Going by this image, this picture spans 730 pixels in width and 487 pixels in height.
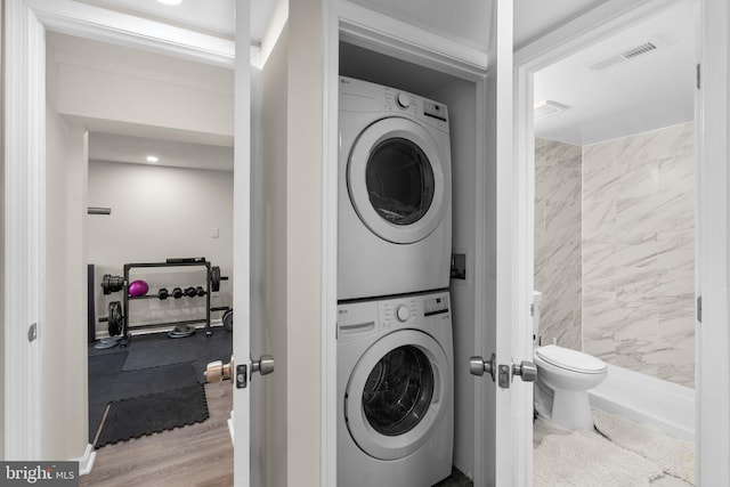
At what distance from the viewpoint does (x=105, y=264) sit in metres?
4.28

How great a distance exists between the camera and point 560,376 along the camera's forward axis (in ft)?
7.13

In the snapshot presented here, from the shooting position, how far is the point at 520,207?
1.44 metres

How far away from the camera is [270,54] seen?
130cm

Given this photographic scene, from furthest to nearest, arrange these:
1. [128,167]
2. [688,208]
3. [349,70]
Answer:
1. [128,167]
2. [688,208]
3. [349,70]

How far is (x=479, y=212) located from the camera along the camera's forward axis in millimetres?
1539

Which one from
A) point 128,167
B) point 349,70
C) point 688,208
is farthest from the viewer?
point 128,167

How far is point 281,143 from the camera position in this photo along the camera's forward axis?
116 centimetres

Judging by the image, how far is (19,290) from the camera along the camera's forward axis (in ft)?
3.85

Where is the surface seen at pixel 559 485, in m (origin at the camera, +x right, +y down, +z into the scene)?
(1.04, 1.29, 1.70)

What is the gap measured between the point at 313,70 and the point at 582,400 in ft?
8.60

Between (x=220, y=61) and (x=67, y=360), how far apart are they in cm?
174

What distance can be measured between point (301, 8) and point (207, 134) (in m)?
1.11

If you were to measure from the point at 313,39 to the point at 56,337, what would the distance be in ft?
5.95

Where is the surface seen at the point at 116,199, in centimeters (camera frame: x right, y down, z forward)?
(-336, -60, 432)

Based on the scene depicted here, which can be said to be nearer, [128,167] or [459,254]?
[459,254]

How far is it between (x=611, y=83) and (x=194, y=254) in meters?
5.10

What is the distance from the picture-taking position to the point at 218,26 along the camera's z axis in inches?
56.1

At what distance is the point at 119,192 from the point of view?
14.2ft

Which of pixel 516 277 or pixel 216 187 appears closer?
pixel 516 277

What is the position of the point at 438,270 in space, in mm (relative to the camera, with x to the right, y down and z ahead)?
(366, 136, 1587)

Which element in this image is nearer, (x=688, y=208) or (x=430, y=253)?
(x=430, y=253)

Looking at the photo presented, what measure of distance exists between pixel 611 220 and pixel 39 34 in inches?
161
